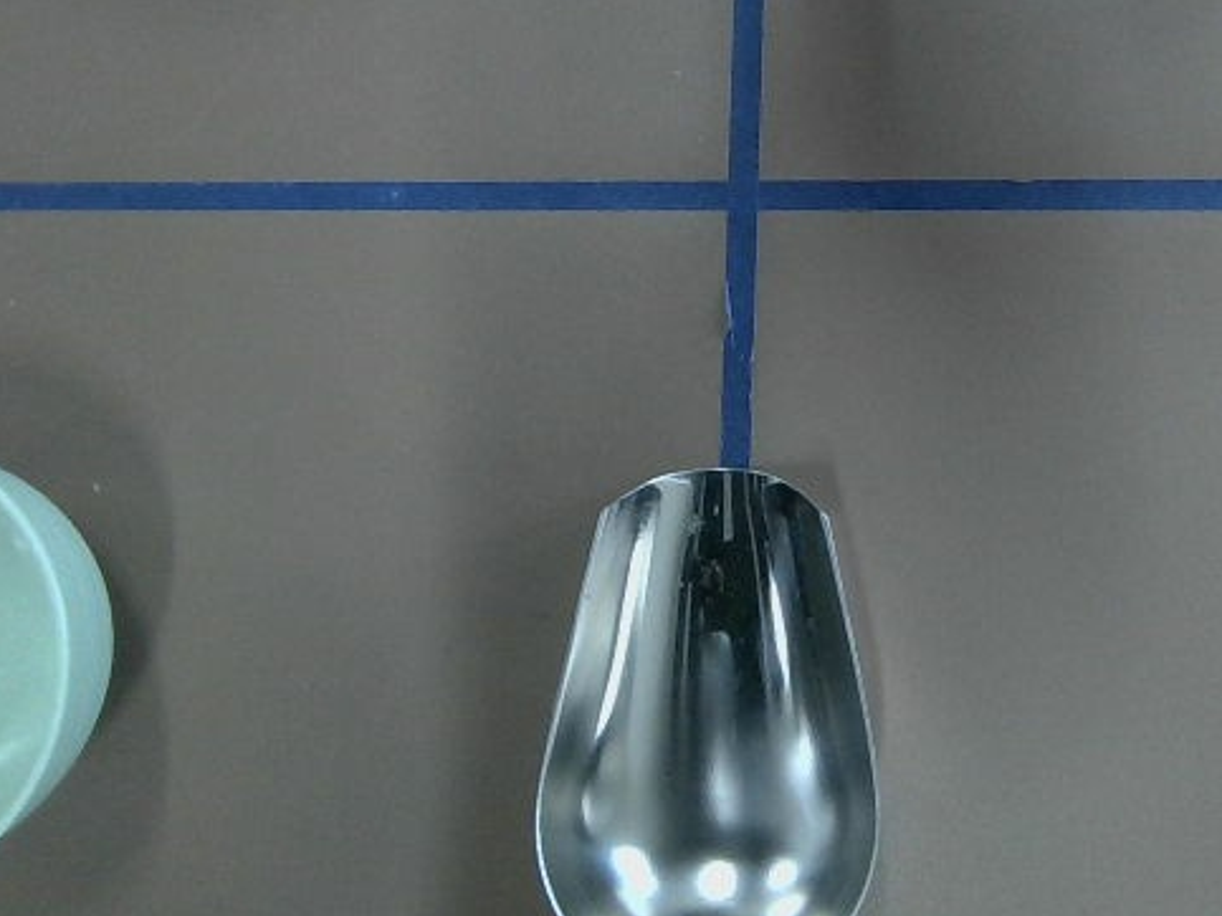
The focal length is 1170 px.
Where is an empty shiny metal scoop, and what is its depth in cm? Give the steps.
Pixel: (707, 745)
Endpoints: (555, 714), (866, 714)
Size in pixels = 866 - 555 = 311 px
Physical size ~ 9.2 cm
Depth = focal length * physical size / size in pixels = 1170 * 9.2 / 311 = 34.6 cm
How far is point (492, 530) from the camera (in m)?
0.383
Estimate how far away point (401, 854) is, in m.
0.377
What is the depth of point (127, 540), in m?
0.396
